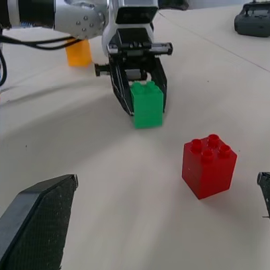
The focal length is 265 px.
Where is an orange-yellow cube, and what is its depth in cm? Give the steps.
Location: (79, 53)
Edges: (67, 56), (90, 52)
Size in the image = √((90 − 67)² + (56 − 52)²) = 23 px
Physical size ≈ 3.8 cm
Distance = focal length × physical size ÷ size in the image = 265 × 3.8 ÷ 23 = 43.8 cm
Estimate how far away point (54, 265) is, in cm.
7.7
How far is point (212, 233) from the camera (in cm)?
18.9
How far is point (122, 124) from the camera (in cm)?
30.1
